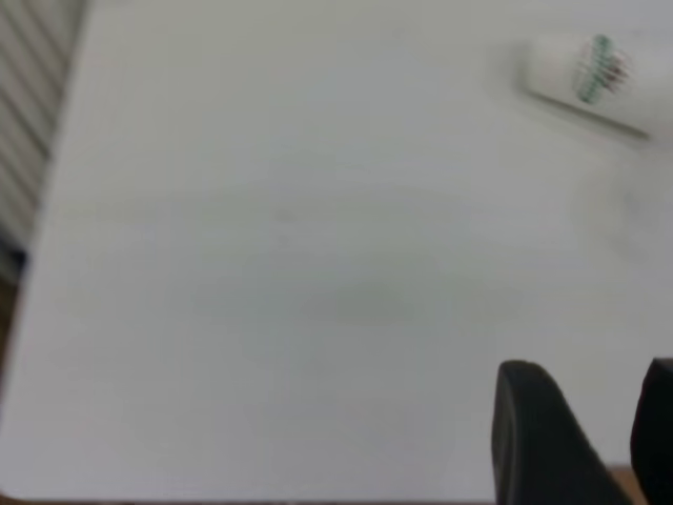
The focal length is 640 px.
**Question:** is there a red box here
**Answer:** No.

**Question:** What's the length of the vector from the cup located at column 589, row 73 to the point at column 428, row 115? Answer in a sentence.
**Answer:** The 3D distance between the cup located at column 589, row 73 and the point at column 428, row 115 comes to 145 mm.

